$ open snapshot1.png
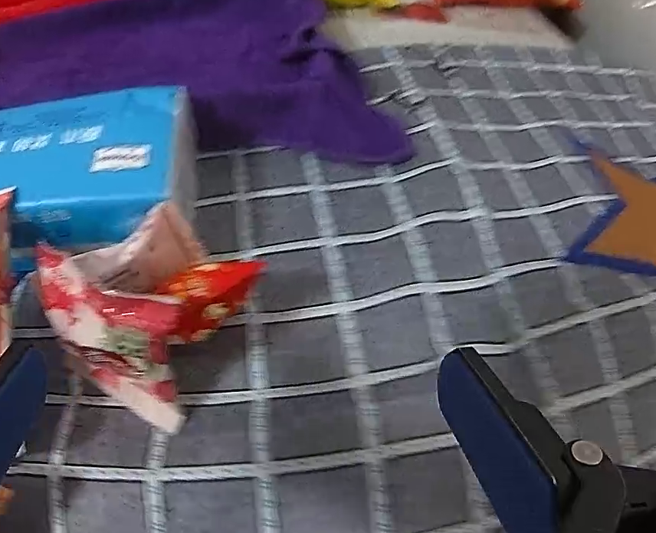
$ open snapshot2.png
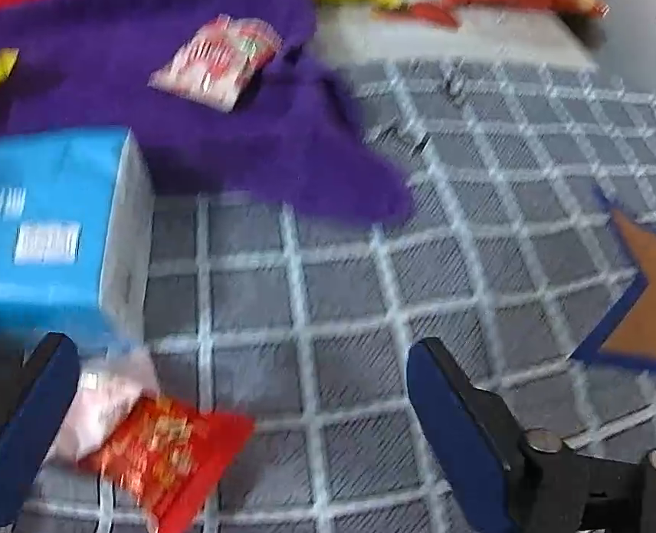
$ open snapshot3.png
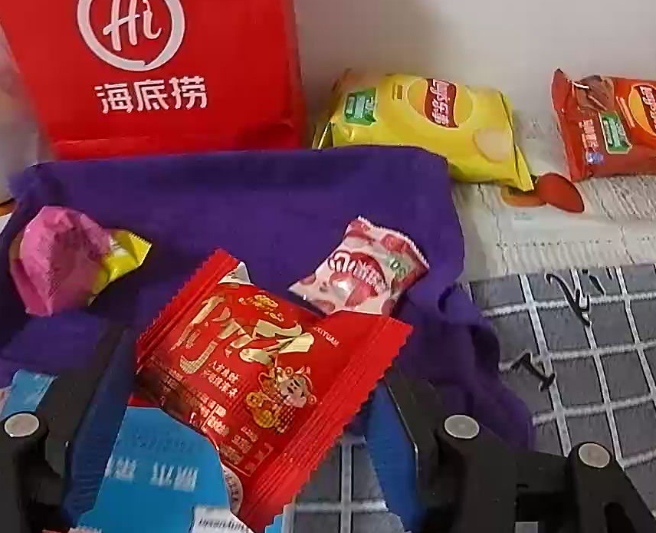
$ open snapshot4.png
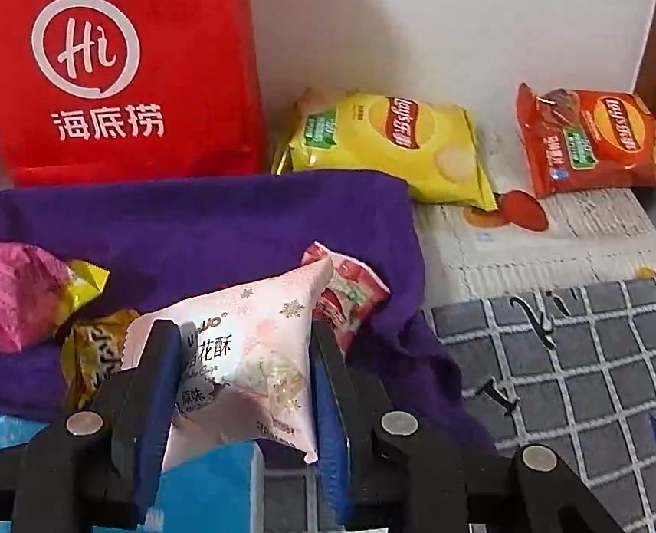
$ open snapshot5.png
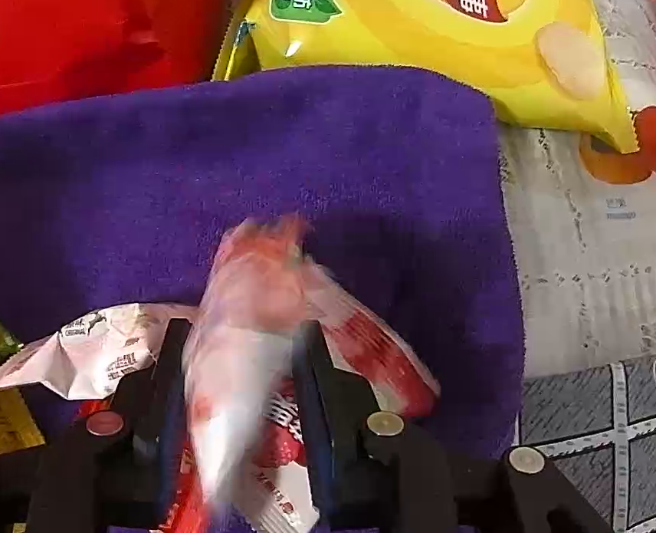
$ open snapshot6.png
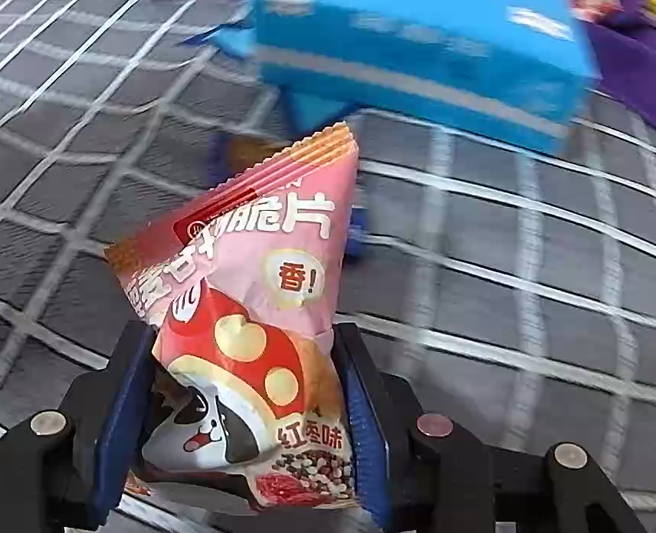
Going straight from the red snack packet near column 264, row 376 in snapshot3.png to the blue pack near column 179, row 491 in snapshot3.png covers 11.8 cm.
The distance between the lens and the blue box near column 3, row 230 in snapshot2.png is 15.1 cm.
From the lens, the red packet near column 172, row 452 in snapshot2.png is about 14.6 cm away.
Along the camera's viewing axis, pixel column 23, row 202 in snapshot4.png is 34.3 cm out.
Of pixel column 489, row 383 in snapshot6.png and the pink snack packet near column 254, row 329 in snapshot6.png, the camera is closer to the pink snack packet near column 254, row 329 in snapshot6.png.
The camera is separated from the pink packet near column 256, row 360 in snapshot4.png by 10.4 cm.
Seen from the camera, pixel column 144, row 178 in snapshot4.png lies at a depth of 35.9 cm.
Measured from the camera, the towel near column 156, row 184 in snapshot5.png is 18.2 cm away.
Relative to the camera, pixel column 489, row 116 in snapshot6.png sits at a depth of 20.3 cm.
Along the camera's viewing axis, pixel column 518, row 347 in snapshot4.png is 30.2 cm out.
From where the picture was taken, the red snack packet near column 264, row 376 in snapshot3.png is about 10.0 cm away.
